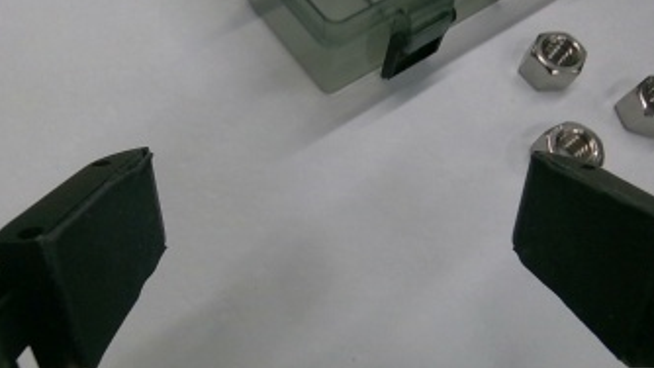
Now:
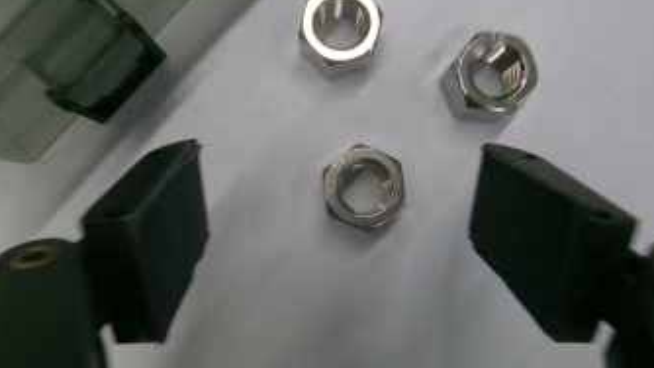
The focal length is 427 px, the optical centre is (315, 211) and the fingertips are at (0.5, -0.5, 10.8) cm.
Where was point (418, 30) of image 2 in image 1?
[600, 74]
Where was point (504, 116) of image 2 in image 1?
out of view
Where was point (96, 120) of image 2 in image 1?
[383, 76]
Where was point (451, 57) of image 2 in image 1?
[623, 92]
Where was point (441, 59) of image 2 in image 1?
[616, 93]
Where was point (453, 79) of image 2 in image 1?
[633, 98]
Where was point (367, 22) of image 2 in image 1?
[575, 56]
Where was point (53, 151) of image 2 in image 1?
[343, 91]
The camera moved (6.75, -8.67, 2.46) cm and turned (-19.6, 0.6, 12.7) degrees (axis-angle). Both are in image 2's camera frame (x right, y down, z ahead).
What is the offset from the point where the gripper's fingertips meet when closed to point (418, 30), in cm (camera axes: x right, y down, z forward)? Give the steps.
In image 1: (600, 74)
Lens distortion: small
Corrected for the turn = (600, 74) rotated by (19.6, -0.6, -12.7) degrees = (595, -192)
Disparity in y = -192 − 30 = -222 px
Pixels from centre = -192 − 211 = -403 px
Depth = (focal length × move down − pixels from centre × move ahead) / disparity = (427 × (-8.67) − (-403) × 2.46) / (-222) = (-3702.09 − (-991.38)) / (-222) = -2710.71 / (-222) = 12.2 cm
Right of the camera = (x − centre x) × depth / focal length = (418 − 315) × 12.2 / 427 = 2.9 cm
Down from the camera = (y − centre y) × depth / focal length = (30 − 211) × 12.2 / 427 = -5.2 cm
From the fingertips = (right, down, depth) − fingertips = (2.9, -5.2, 12.2) − (0.5, -0.5, 10.8) = (2.4, -4.7, 1.4) cm
Between the fingers? no
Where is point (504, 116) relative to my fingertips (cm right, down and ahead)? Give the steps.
In image 1: out of view, so can't triangulate
Depth ≈ 11.5 cm
Right of the camera = (x − centre x) × depth / focal length = (504 − 315) × 11.5 / 427 = 5.1 cm
Down from the camera = (y − centre y) × depth / focal length = (116 − 211) × 11.5 / 427 = -2.6 cm
From the fingertips = (right, down, depth) − fingertips = (5.1, -2.6, 11.5) − (0.5, -0.5, 10.8) = (4.6, -2.1, 0.7) cm
Between the fingers? no
